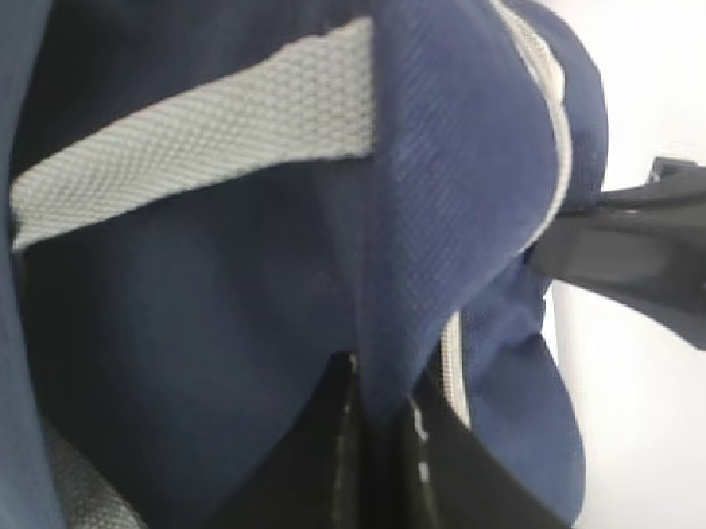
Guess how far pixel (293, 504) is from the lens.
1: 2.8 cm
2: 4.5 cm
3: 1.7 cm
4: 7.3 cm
4: 7.3 cm
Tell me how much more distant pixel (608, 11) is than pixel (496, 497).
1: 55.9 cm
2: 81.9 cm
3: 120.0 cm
1: 55.9 cm
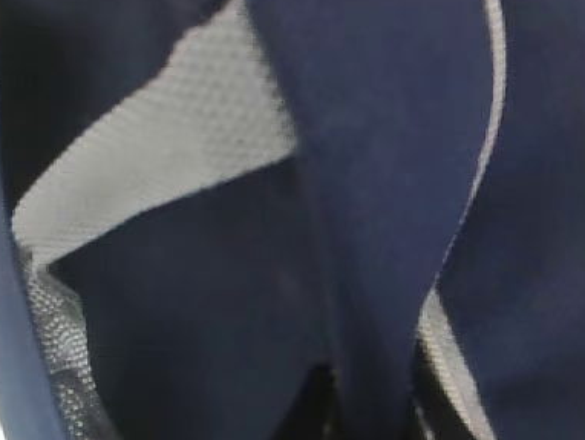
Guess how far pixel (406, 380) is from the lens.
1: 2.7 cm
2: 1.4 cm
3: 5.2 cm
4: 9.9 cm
4: 9.9 cm
